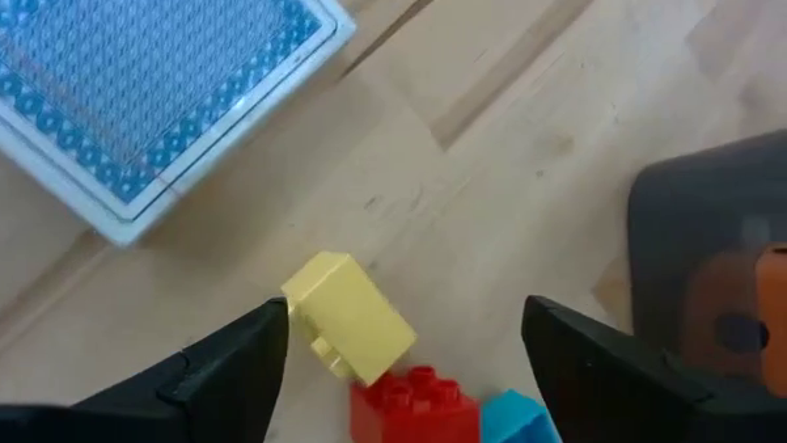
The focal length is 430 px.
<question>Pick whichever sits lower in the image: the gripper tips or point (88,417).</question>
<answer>point (88,417)</answer>
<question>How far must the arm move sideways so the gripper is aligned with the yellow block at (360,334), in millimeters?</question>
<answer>left by 13 millimeters</answer>
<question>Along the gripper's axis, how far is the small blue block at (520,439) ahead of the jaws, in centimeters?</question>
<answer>~2.0 centimeters</answer>
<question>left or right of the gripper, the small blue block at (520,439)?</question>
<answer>right</answer>
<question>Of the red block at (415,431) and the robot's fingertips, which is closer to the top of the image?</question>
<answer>the robot's fingertips</answer>
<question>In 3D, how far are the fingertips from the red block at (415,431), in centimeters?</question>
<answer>~3.8 centimeters</answer>
